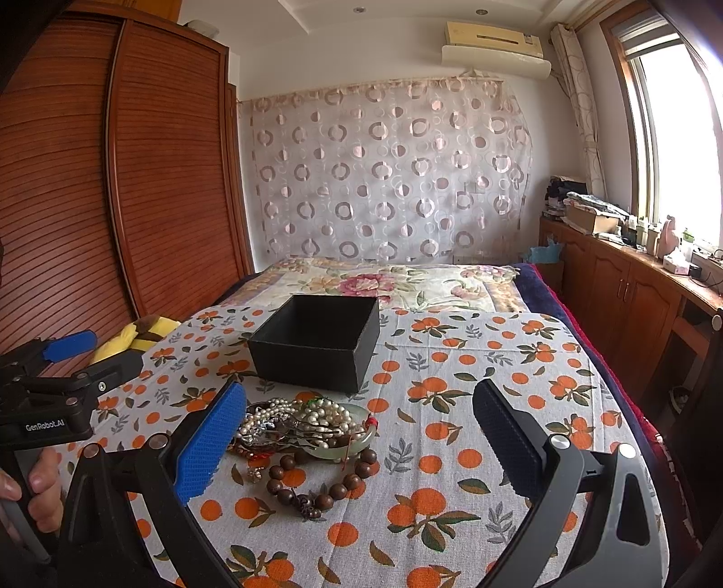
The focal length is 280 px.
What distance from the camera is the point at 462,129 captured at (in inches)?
66.16

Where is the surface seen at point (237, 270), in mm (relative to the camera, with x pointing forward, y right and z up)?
(1410, -665, 189)

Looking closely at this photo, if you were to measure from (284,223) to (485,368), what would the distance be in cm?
224.2

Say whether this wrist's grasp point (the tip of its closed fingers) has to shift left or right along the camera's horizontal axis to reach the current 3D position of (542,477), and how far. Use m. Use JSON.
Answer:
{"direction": "right", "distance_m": 0.048}

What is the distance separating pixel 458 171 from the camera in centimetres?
183.9

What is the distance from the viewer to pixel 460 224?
2014 millimetres

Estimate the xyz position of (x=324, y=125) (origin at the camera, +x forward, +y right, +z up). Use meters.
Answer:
(1.850, -0.282, 1.417)

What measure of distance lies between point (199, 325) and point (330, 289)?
2.809 feet

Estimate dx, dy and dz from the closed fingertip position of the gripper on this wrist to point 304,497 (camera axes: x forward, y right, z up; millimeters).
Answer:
(38, -42, -105)

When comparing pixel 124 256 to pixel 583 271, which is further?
pixel 583 271

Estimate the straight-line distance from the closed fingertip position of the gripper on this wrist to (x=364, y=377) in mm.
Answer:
183

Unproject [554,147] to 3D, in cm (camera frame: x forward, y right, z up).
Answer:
(154.7, 155.0, 126.1)

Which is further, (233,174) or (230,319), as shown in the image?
(233,174)

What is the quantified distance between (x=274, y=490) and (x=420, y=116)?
2.247 meters

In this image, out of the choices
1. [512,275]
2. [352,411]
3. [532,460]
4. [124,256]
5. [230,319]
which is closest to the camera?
[532,460]

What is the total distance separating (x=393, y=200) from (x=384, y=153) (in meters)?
0.378

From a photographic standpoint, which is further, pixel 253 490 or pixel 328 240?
pixel 328 240

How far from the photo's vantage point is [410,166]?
6.229 ft

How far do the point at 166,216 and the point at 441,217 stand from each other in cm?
184.6

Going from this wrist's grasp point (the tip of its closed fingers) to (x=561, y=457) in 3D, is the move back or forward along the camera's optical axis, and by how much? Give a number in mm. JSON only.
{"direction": "back", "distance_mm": 78}

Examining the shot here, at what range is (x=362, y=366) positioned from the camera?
293 mm

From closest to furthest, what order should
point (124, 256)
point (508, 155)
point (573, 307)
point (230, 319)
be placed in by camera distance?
1. point (230, 319)
2. point (124, 256)
3. point (573, 307)
4. point (508, 155)

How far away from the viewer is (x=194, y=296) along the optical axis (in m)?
1.066

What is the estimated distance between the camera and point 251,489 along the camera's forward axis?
182mm

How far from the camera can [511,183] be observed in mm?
1764

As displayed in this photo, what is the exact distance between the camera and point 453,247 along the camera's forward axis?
82.84 inches

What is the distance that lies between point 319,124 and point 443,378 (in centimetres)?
220.8
